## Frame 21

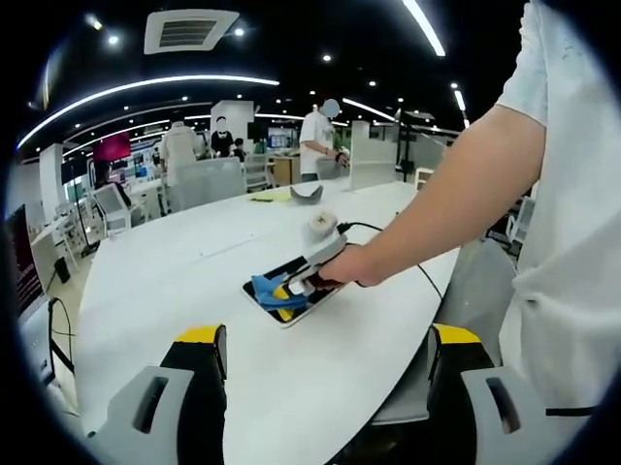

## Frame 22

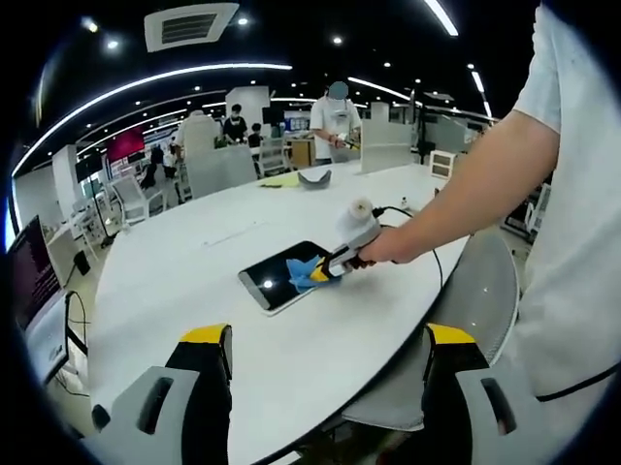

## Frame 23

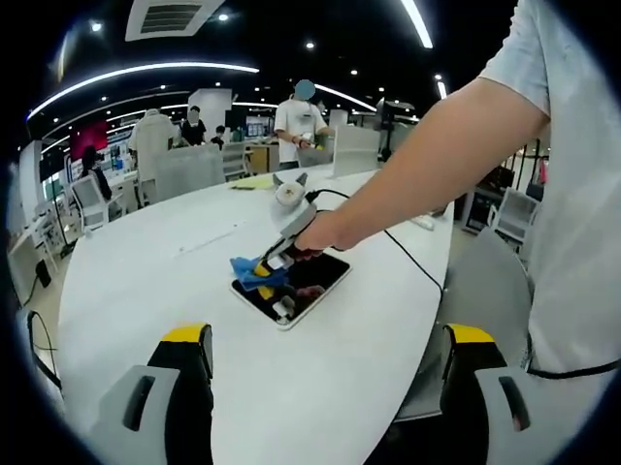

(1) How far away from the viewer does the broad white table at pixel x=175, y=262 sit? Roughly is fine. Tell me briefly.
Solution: The range from the camera to the broad white table at pixel x=175, y=262 is 43 centimetres.
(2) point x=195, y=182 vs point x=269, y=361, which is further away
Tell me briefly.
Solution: Between point x=195, y=182 and point x=269, y=361, the one lying at greater depth is point x=195, y=182.
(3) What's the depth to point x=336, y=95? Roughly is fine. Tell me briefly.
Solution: Point x=336, y=95 sits 490 centimetres from the camera.
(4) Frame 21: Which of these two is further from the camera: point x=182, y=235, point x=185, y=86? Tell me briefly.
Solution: Comparing point x=182, y=235 with point x=185, y=86, the object at greater depth is point x=185, y=86.
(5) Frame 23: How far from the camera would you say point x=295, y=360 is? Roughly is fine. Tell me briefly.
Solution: The estimated depth of point x=295, y=360 from the camera is 26 centimetres.
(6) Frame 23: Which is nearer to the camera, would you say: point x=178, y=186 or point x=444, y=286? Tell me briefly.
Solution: Weighing point x=178, y=186 against point x=444, y=286 for camera distance, the nearer is point x=444, y=286.
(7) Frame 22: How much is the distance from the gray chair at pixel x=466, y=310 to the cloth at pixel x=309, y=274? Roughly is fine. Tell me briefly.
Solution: The gray chair at pixel x=466, y=310 and the cloth at pixel x=309, y=274 are 33 centimetres apart.
